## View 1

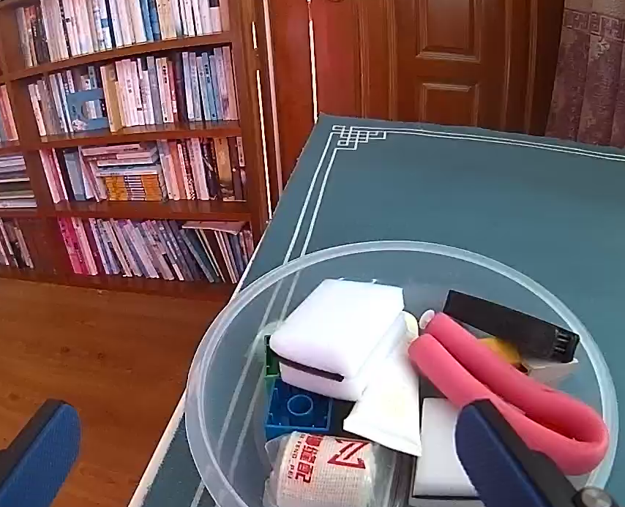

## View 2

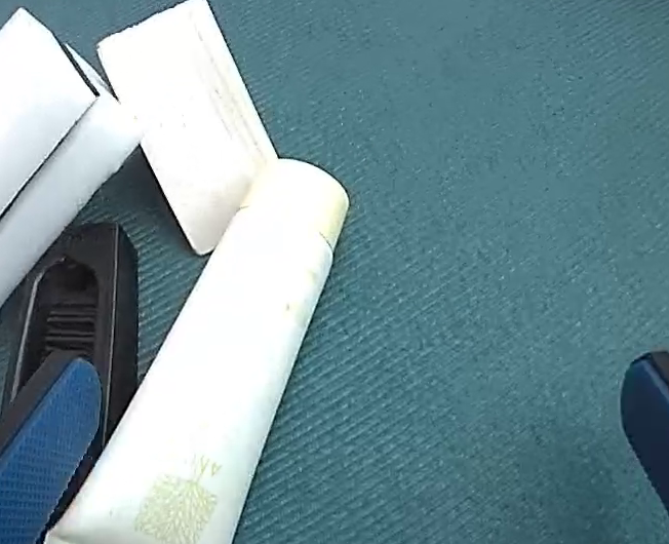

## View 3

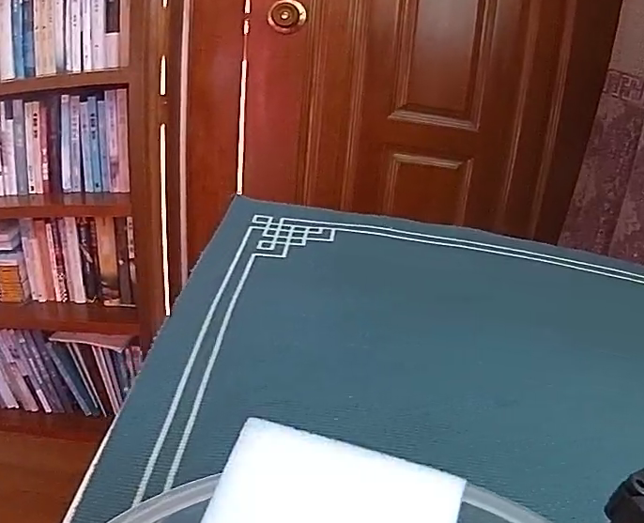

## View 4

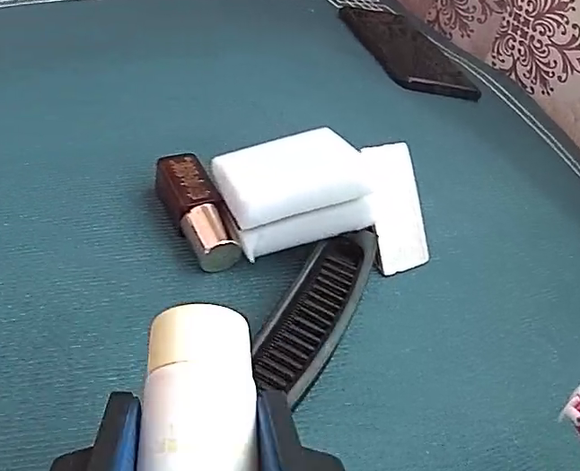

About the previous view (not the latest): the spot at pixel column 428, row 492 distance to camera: 4.0 inches
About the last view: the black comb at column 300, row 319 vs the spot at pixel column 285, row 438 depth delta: 4.0 inches
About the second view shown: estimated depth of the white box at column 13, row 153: 4.8 inches
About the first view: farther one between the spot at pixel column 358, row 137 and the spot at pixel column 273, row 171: The spot at pixel column 273, row 171
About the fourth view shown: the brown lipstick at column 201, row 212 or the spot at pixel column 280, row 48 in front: The brown lipstick at column 201, row 212
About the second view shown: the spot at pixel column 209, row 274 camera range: 5.3 inches
